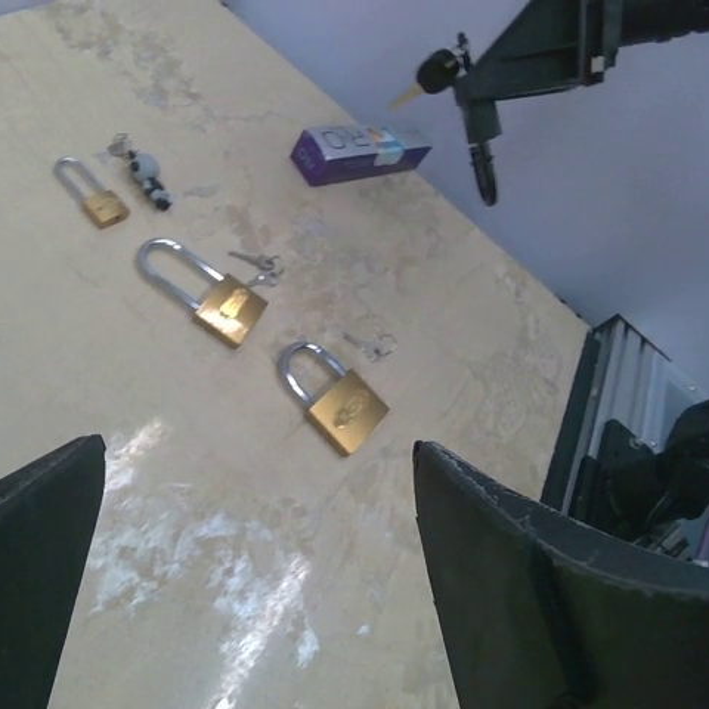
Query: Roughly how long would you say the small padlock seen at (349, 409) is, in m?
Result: 0.100m
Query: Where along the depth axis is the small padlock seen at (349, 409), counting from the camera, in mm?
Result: 485mm
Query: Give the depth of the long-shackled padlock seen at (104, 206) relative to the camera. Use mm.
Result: 482mm
